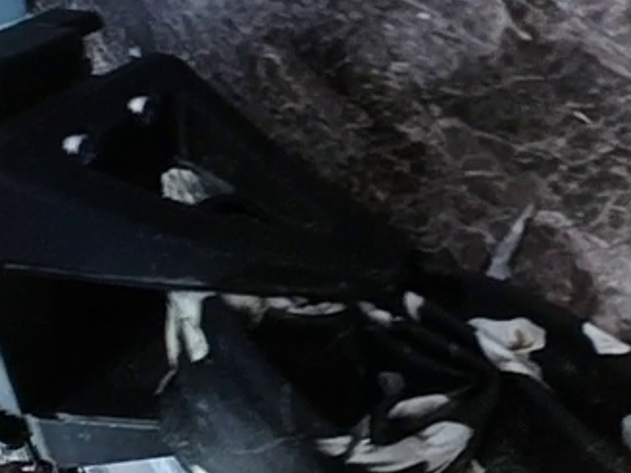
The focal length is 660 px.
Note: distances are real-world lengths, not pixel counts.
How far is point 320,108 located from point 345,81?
11mm

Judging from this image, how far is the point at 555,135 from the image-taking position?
0.090 m

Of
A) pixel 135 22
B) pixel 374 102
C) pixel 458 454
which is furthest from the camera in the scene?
pixel 135 22

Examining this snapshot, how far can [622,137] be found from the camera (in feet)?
0.265

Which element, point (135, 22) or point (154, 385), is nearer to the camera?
point (154, 385)

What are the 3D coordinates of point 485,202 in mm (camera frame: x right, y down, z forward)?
(28, -5, 106)

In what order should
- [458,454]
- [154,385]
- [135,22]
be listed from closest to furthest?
[458,454] < [154,385] < [135,22]

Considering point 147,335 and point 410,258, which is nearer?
point 410,258

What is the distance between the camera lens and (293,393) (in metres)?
0.101

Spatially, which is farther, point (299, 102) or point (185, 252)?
point (299, 102)

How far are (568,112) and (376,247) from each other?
0.044 metres

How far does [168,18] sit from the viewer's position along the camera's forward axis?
177 millimetres

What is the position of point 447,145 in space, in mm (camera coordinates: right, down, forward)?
(22, -15, 109)

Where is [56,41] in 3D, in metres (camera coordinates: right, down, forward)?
(-0.058, -0.043, 0.135)

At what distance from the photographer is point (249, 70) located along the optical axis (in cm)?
15.2

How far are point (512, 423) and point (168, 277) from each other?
62mm

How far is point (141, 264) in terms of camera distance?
108 millimetres

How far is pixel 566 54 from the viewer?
8.4 centimetres

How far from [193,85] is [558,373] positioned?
9.7 centimetres

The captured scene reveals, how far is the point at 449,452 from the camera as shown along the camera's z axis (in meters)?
0.095

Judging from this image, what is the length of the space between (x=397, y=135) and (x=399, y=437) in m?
0.053

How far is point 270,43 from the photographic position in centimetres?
14.0

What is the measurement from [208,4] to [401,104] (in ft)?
0.226
